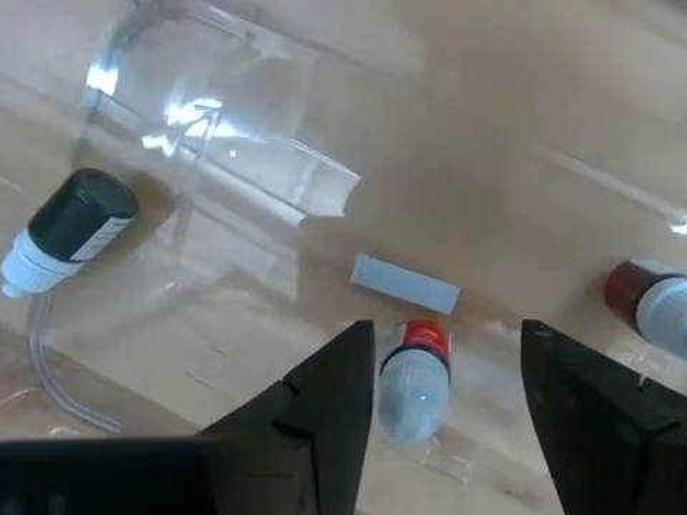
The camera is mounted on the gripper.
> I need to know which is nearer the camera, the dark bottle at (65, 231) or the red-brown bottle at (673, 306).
The red-brown bottle is in front.
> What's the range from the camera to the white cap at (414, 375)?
The depth is 10.8 centimeters.
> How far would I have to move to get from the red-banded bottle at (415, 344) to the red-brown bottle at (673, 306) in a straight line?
It comes to 6.0 centimeters.
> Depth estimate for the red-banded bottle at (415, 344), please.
Estimated at 11.9 centimeters.
